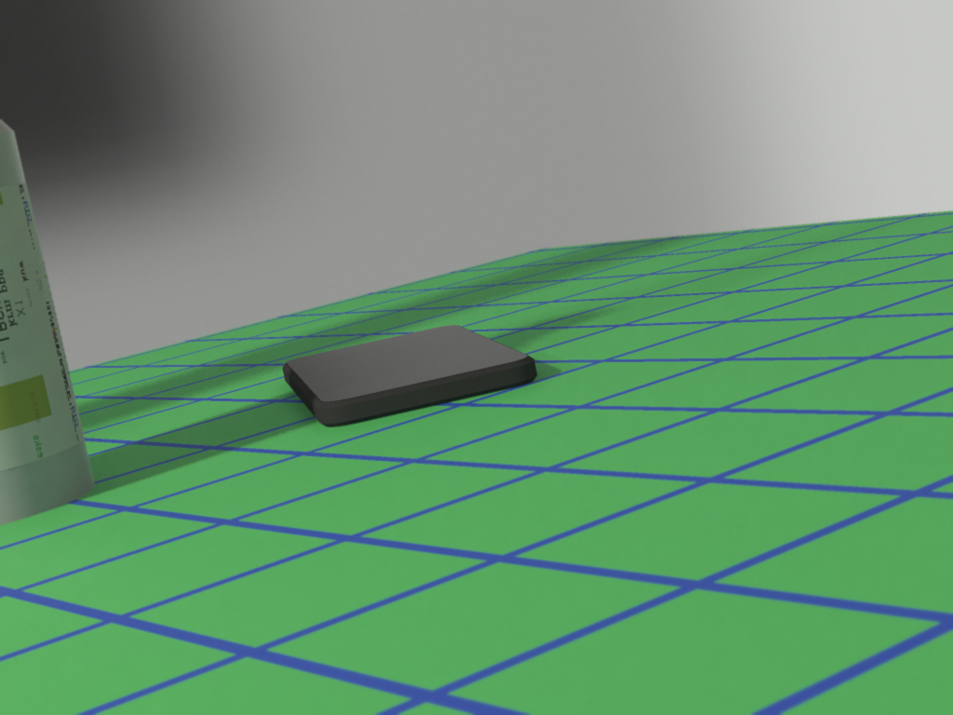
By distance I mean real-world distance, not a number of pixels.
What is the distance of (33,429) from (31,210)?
0.067m

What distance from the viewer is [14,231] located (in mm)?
541

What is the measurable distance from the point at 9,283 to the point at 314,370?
6.44 inches

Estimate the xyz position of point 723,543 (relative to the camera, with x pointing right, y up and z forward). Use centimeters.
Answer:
(4.7, -3.5, 35.3)

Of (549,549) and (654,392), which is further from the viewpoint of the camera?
(654,392)

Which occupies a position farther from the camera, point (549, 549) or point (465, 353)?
point (465, 353)

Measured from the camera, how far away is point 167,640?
36.3cm

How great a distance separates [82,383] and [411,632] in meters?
0.574

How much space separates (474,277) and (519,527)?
0.626 metres

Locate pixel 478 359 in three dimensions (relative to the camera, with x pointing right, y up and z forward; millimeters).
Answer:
(1, -1, 618)

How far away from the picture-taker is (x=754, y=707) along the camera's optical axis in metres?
0.261

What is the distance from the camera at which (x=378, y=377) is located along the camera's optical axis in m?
0.624

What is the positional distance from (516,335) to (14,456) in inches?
9.76

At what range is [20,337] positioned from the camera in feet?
1.767

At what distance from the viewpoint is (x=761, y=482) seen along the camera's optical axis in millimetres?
396

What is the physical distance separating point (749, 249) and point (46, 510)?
0.431 m

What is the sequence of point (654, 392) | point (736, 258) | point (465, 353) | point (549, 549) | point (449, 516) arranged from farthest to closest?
point (736, 258)
point (465, 353)
point (654, 392)
point (449, 516)
point (549, 549)

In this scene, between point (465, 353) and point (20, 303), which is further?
point (465, 353)

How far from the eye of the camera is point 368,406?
58.8 centimetres

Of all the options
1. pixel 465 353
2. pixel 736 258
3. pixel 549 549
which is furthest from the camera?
pixel 736 258

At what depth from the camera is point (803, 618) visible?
297 mm

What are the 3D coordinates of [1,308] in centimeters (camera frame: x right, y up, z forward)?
(-13.5, 1.4, 53.4)

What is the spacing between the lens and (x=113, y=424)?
70.5 centimetres
